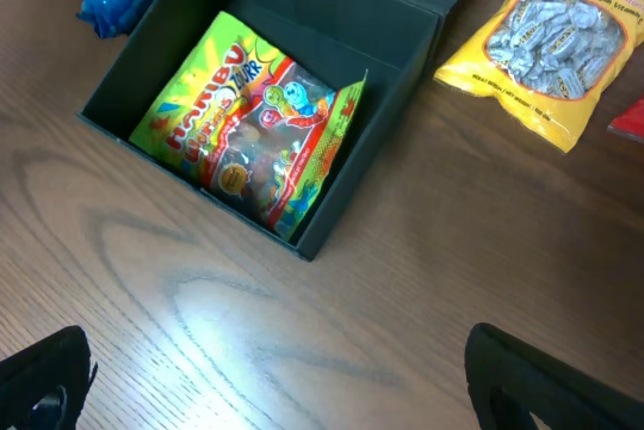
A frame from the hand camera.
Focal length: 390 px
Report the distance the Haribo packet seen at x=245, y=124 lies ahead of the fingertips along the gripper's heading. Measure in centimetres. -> Approximately 24.4 cm.
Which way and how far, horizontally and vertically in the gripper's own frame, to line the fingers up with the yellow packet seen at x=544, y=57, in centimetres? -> The gripper should go 19.8 cm right and 5.8 cm up.
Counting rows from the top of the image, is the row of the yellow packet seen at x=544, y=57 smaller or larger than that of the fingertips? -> The row number is smaller for the yellow packet seen at x=544, y=57.
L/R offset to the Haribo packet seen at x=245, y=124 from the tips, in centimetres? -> Around 2.3 cm left.
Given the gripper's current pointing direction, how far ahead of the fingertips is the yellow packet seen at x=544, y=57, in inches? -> Close to 9.1 in.
